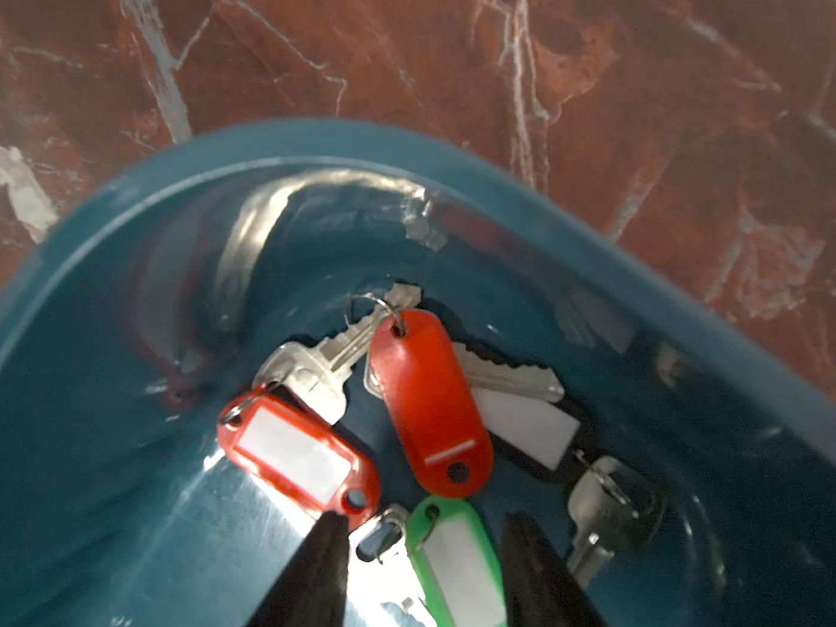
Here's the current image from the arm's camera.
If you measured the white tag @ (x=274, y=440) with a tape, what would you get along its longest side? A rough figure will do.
approx. 3 centimetres
